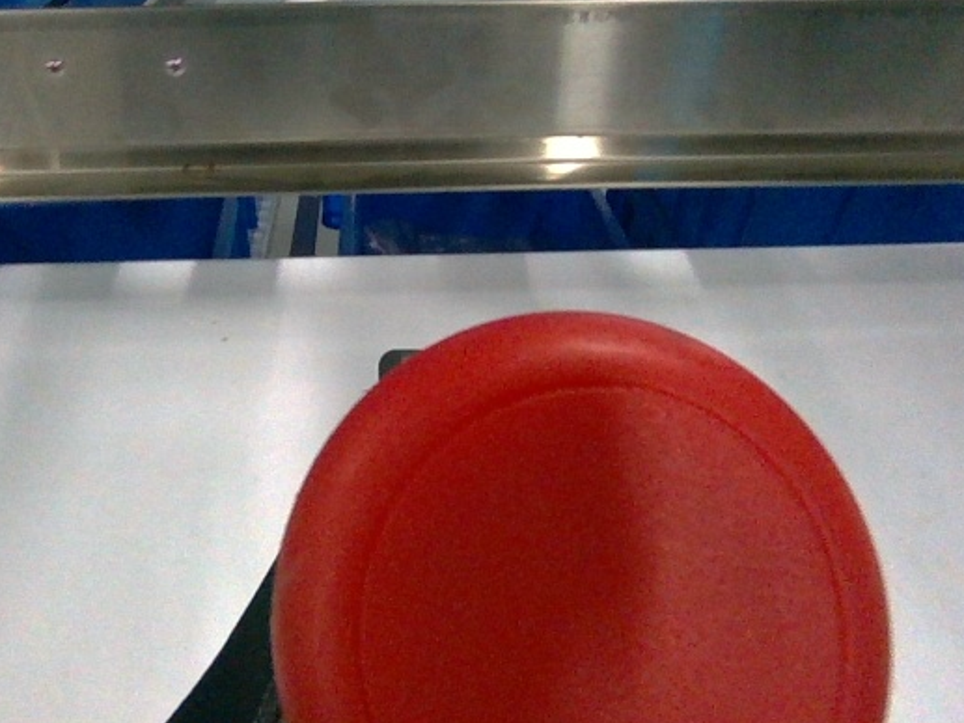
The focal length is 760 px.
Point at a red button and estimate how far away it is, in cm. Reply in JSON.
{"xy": [586, 559], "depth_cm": 6.1}
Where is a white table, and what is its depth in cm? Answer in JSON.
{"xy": [28, 485], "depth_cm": 37.7}
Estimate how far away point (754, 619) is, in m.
0.06
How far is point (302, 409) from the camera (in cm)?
40.8
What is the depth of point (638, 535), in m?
0.06
